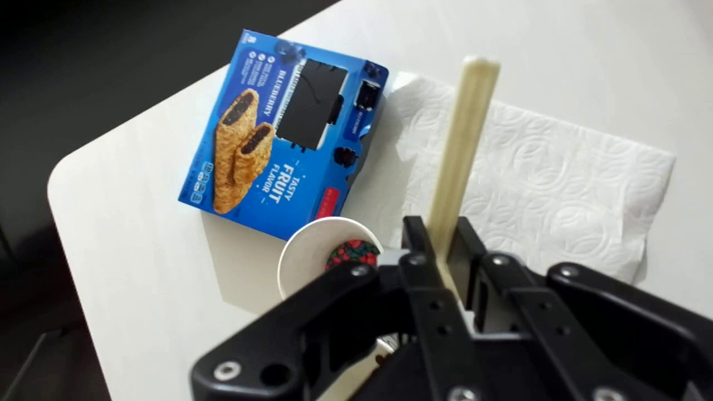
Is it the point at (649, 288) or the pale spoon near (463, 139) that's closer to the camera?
The pale spoon near (463, 139).
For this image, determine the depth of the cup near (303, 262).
35 centimetres.
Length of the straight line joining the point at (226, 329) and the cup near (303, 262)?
15 centimetres.
